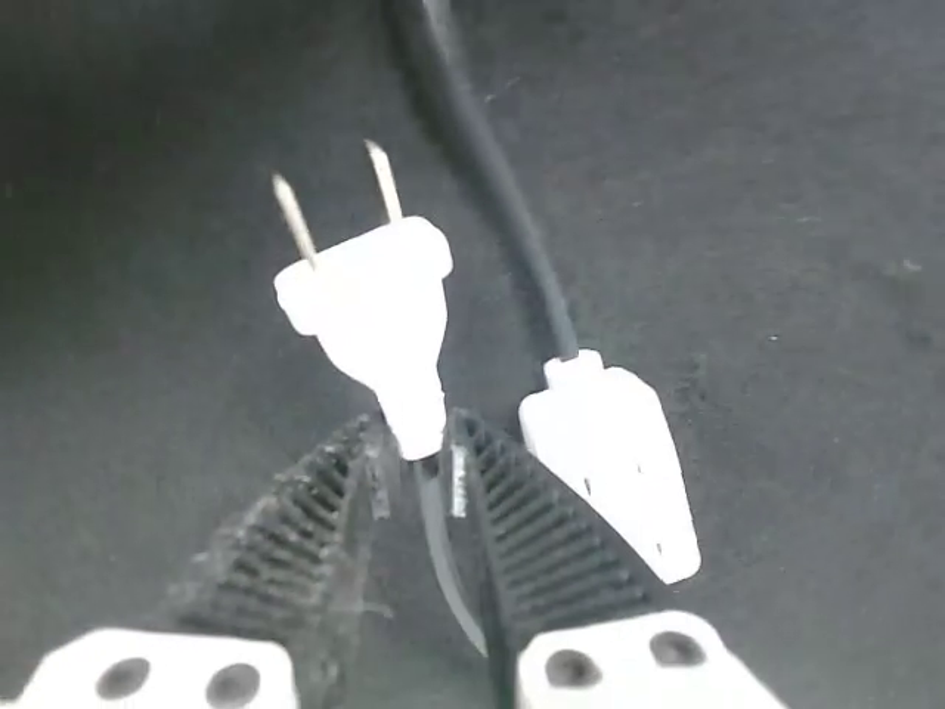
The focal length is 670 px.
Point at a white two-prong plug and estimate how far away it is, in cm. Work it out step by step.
Pixel: (365, 294)
Endpoints: (319, 341), (448, 248)
Size in the image = sqrt((448 - 319)^2 + (341 - 248)^2) = 159 px
Physical size ≈ 2.7 cm
Depth = focal length * physical size / size in the image = 670 * 2.7 / 159 = 11.4 cm
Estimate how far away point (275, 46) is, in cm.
13.0
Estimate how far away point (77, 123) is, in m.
0.13
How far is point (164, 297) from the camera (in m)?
0.14
